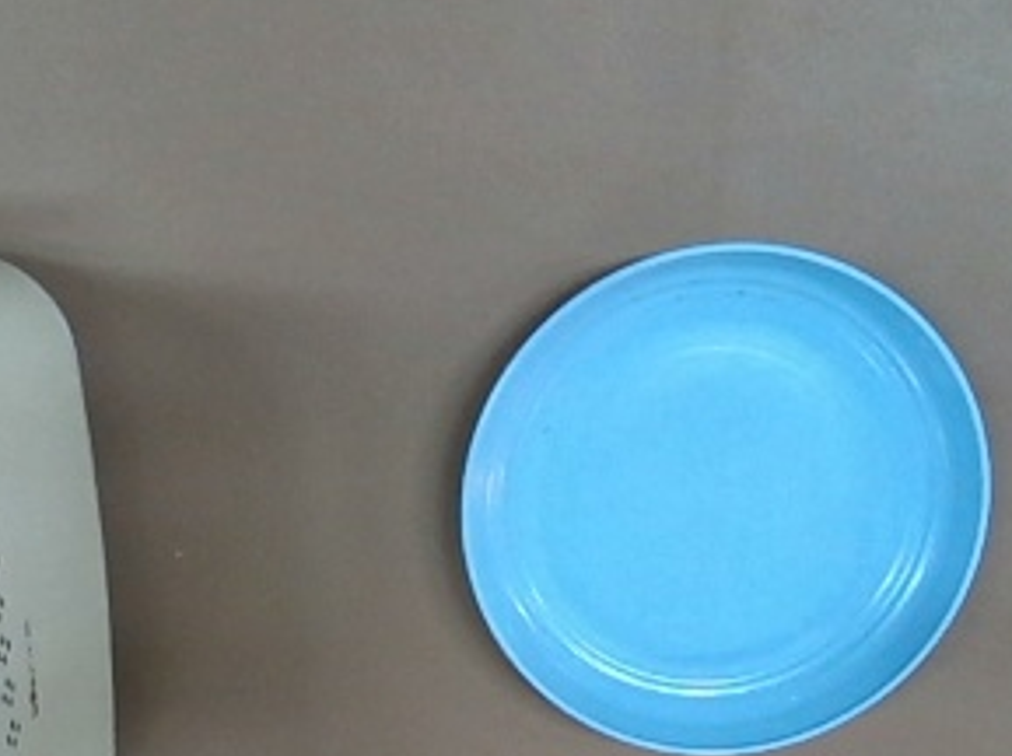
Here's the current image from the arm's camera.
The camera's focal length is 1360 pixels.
Input: To push the blue plate at (733, 463) off the nearer of the photo's left and right edges, which side of it do I poke, right or left?
Output: Left
Input: Which image half, left or right, should the arm drop a lid in so it is on the other side from the part of the blue plate at (733, 463)?
Output: Left
